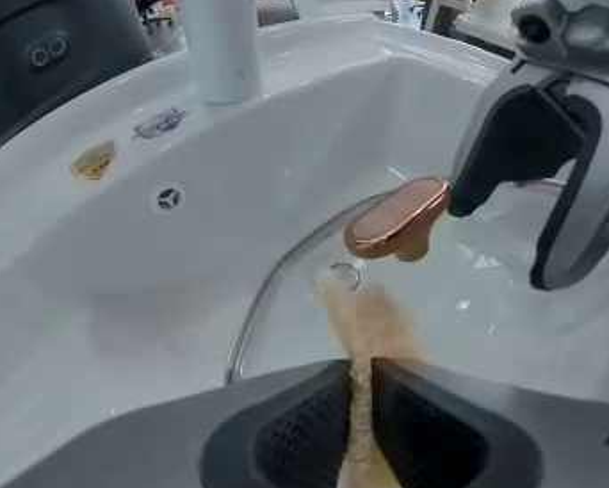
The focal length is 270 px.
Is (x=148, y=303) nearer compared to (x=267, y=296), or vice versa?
(x=148, y=303)

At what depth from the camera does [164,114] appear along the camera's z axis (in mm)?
198

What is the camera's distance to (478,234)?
0.898 ft

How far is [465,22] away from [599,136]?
2.187ft

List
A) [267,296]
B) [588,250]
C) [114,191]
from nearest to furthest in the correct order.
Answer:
1. [588,250]
2. [114,191]
3. [267,296]

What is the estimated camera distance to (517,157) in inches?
5.43

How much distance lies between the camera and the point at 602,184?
0.206 ft

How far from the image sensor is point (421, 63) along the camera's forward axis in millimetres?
248

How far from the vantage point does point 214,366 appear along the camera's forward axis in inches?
8.84

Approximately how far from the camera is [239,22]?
6.05 inches

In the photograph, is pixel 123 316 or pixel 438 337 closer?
pixel 123 316

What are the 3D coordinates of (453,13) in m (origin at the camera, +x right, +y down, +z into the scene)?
(0.828, -1.392, 1.097)

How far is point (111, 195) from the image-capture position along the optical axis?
165mm

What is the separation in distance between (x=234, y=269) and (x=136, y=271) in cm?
9.1

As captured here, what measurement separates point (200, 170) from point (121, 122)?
8.7 centimetres

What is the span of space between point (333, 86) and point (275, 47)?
0.085 m

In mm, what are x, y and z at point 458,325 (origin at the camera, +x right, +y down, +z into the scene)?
(150, 85, 234)

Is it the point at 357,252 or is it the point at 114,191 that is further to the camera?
the point at 114,191

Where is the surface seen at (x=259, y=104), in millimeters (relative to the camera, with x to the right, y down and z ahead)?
(-40, -112, 202)

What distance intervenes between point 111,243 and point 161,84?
0.142 metres

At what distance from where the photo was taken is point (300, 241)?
311 mm

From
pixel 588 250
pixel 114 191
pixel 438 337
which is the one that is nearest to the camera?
pixel 588 250

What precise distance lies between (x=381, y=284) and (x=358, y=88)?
217 mm
